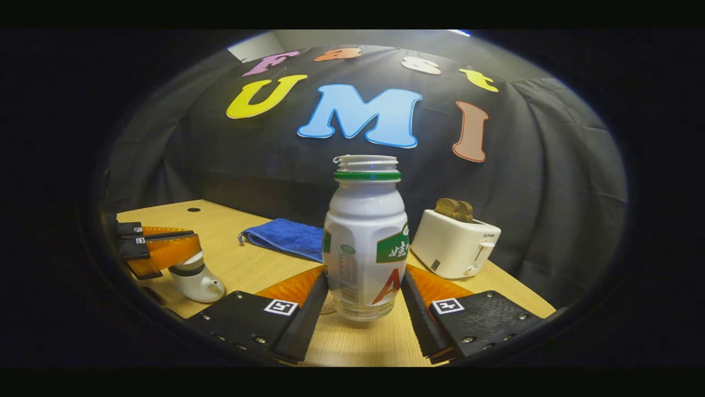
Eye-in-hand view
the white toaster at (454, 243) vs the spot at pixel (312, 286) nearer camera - The spot at pixel (312, 286)
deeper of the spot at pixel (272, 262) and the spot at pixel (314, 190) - The spot at pixel (314, 190)
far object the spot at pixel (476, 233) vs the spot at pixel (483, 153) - The spot at pixel (483, 153)
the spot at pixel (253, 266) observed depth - 23.4 cm
